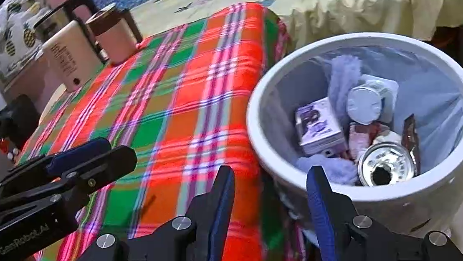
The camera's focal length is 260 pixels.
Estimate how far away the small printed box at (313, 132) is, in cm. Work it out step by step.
Real size ≈ 5.0 cm
Edges: (298, 139), (338, 122)
Size in the image = √((338 − 298)² + (139 − 122)²) = 43 px
Depth = focal length × real size / size in the image = 260 × 5.0 / 43 = 30.2 cm
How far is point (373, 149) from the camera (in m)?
0.199
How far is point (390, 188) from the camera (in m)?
0.156
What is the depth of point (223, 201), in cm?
9.4
